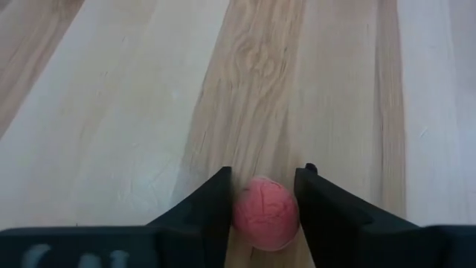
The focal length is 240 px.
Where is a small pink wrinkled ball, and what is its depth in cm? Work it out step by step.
Location: (265, 212)
Edges: (240, 193), (294, 237)
Size in pixels = sqrt((294 - 240)**2 + (237 - 193)**2) = 70 px
Physical size ~ 2.6 cm
Distance = focal length * physical size / size in pixels = 240 * 2.6 / 70 = 8.9 cm
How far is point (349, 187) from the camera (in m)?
0.111
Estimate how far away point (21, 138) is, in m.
0.115
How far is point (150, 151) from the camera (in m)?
0.115
